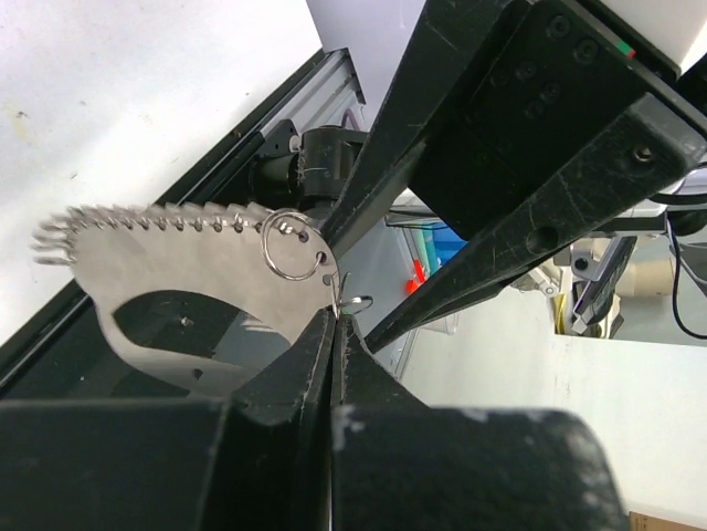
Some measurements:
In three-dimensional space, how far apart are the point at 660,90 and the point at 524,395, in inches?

Around 97.5 in

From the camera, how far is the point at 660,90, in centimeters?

Around 11.1 cm

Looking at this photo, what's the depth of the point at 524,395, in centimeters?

Around 232.3 cm

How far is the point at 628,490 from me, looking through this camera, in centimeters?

Around 186.0 cm

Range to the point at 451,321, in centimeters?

Around 86.0 cm

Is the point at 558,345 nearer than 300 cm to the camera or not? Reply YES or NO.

YES

